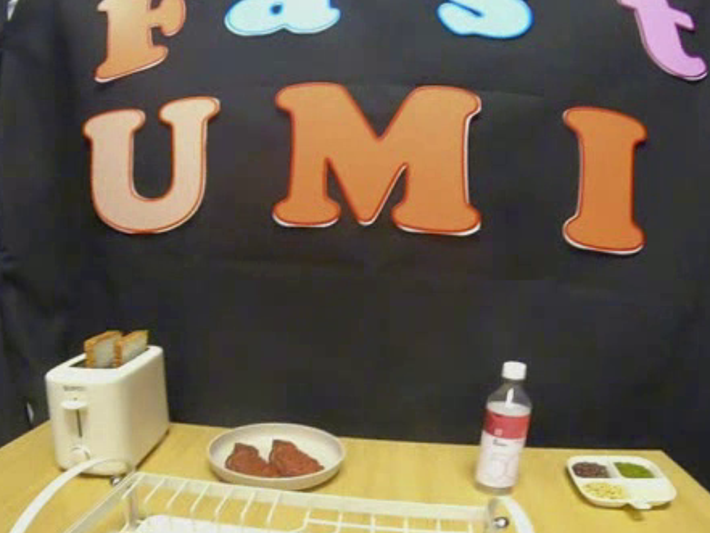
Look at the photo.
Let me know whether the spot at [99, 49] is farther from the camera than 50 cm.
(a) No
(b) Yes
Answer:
(b) Yes
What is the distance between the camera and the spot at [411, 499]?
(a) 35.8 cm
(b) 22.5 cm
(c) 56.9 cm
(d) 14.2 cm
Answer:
(c) 56.9 cm
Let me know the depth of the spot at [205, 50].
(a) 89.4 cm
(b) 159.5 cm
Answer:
(a) 89.4 cm
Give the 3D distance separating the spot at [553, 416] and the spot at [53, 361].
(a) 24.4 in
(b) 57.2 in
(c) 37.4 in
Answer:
(c) 37.4 in
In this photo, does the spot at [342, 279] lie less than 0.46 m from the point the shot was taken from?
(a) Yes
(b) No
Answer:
(b) No
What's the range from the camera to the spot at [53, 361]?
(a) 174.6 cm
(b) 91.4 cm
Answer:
(b) 91.4 cm
